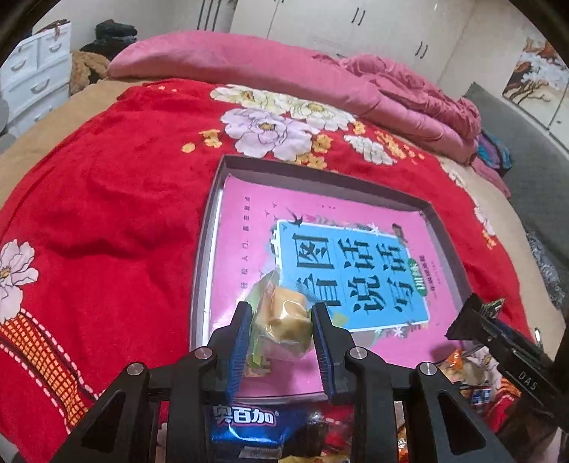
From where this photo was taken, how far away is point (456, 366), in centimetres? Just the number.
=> 13.2
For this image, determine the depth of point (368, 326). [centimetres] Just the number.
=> 18.7
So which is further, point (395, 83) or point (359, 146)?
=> point (395, 83)
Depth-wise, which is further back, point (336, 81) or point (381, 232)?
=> point (336, 81)
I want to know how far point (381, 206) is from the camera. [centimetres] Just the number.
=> 30.5
